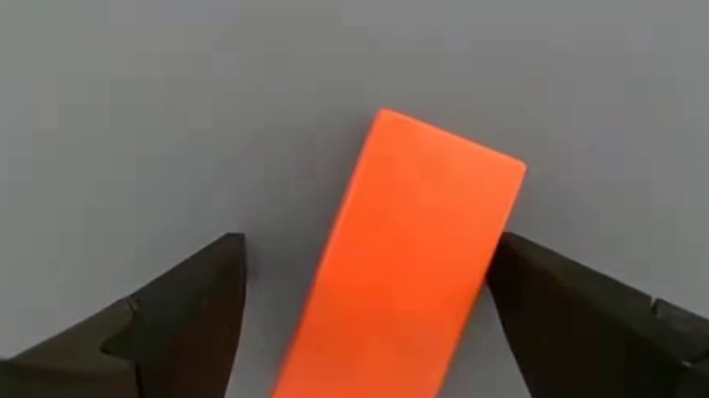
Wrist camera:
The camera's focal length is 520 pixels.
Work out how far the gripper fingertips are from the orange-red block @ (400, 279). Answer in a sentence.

Measured at the fingertips, my distance to the orange-red block @ (400, 279) is 2.0 cm.

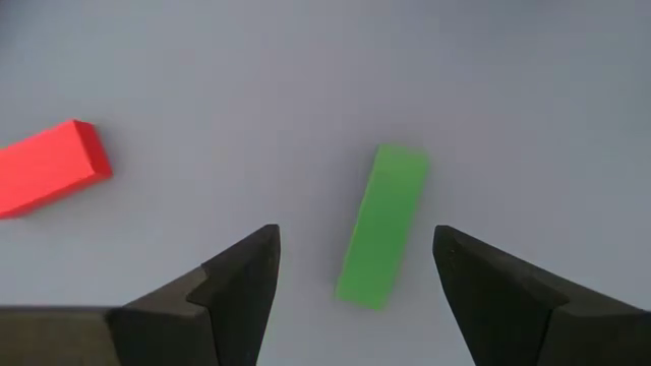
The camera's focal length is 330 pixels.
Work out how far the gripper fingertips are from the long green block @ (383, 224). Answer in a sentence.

Measured at the fingertips, my distance to the long green block @ (383, 224) is 4.4 cm.

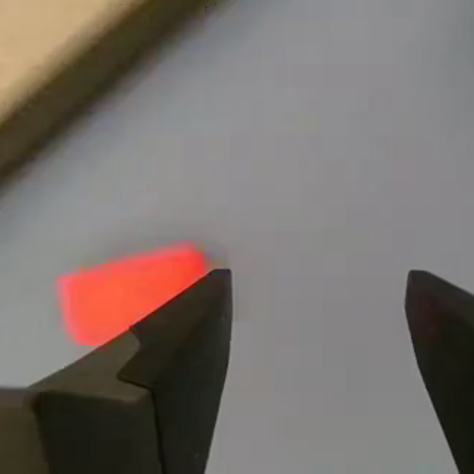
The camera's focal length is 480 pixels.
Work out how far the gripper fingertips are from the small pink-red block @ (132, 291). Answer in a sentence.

Measured at the fingertips, my distance to the small pink-red block @ (132, 291) is 11.4 cm.

